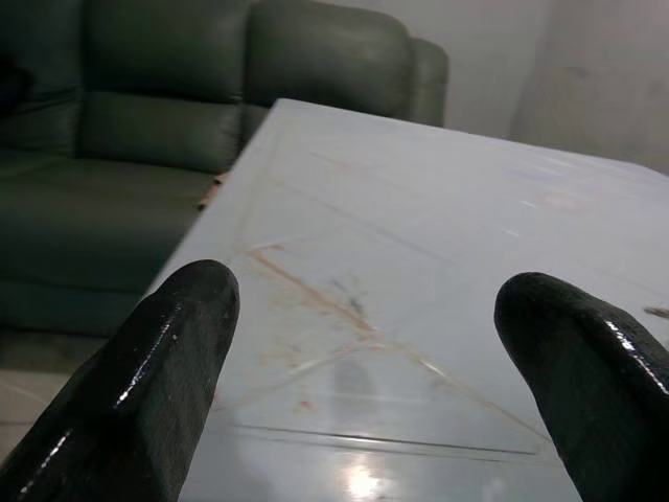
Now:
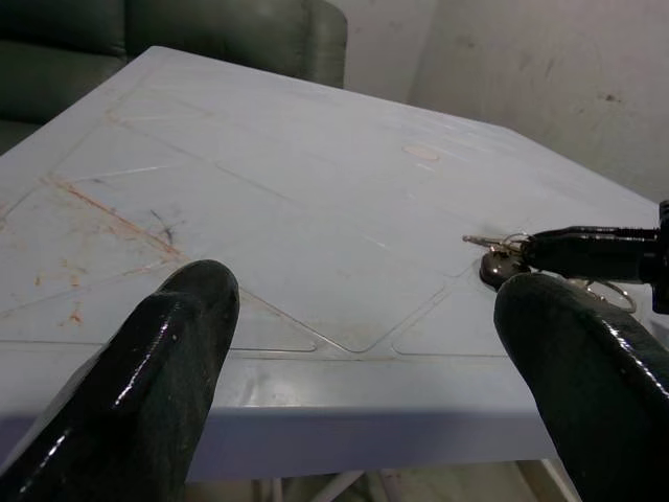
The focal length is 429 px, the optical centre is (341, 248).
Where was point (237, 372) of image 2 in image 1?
[472, 476]
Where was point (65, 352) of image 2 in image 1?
[310, 444]
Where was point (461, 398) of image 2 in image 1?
out of view
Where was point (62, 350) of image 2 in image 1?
[307, 442]
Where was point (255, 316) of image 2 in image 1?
[464, 405]
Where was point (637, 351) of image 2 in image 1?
on the gripper
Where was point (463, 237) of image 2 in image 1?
[643, 308]
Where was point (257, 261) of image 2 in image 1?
[445, 339]
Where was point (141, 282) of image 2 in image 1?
[349, 363]
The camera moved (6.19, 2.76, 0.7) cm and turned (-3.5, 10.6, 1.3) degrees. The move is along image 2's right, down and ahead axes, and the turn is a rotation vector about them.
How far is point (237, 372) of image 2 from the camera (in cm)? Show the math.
Match in image 1: (472, 476)
Lens distortion: small
Without the rotation = (472, 476) rotated by (3.5, -10.6, -1.3) degrees = (391, 434)
Disparity in x = 391 - 237 = 154 px
Pixels from centre = 391 - 341 = 50 px
Depth = (focal length · move right - pixels from centre · move ahead) / disparity = (429 · 6.19 - 50 · 0.7) / 154 = (2655.51 - 35) / 154 = 2620.51 / 154 = 17.0 cm
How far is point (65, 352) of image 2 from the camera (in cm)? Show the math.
Match in image 1: (310, 444)
Lens distortion: small
Without the rotation = (310, 444) rotated by (3.5, -10.6, -1.3) degrees = (234, 420)
Disparity in x = 234 - 65 = 169 px
Pixels from centre = 234 - 341 = -107 px
Depth = (focal length · move right - pixels from centre · move ahead) / disparity = (429 · 6.19 - (-107) · 0.7) / 169 = (2655.51 - (-74.9)) / 169 = 2730.41 / 169 = 16.2 cm
